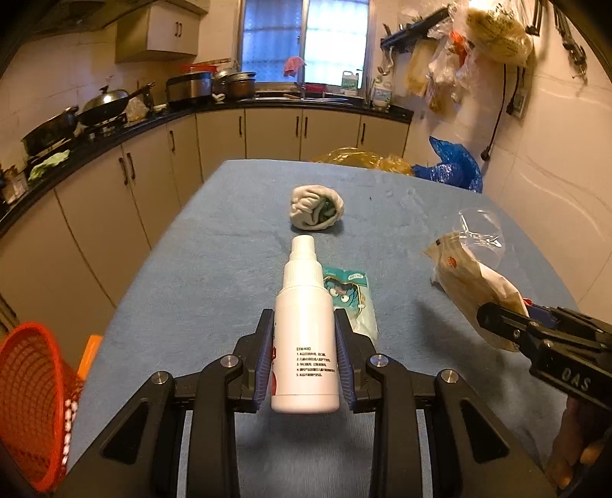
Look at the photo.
Between the rolled white sock at (316, 207) and the small teal tissue pack at (350, 295), the lens is nearest to the small teal tissue pack.
Seen from the camera, the blue cloth-covered table at (214, 268) lies at a depth of 22.4 centimetres.
As the crow flies, the white spray bottle at (305, 330) to the small teal tissue pack at (350, 295) is 9.9 centimetres.
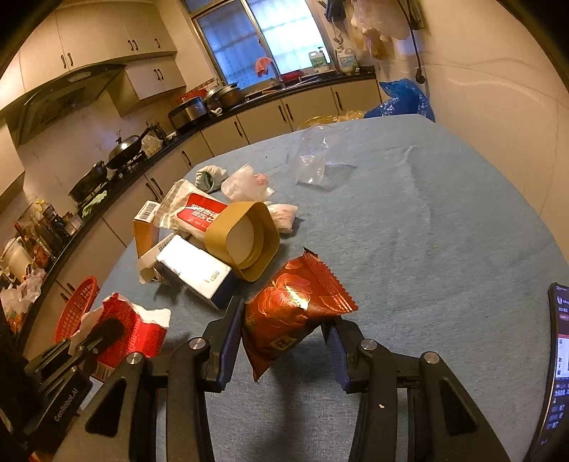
Between the spot at pixel (209, 84) and the white-and-blue box at (194, 272), the lens is nearest to the white-and-blue box at (194, 272).
Seen from the camera, the gold tub at (245, 240) lies at a depth of 21.2 centimetres.
As the crow flies, the gold tub at (245, 240) to the red foil snack bag at (292, 313) is 13.0 centimetres.
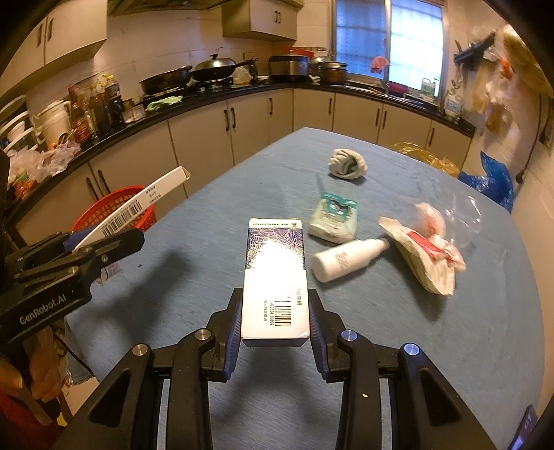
Between the crumpled wrapper at (429, 249) and the tissue pack at (332, 218), the lens is nearest to the crumpled wrapper.
Seen from the camera, the balled cloth at (346, 164) lies at a depth of 33.2 centimetres.
As the crow flies, the balled cloth at (346, 164) to the white bottle at (346, 260) is 20.7 centimetres.
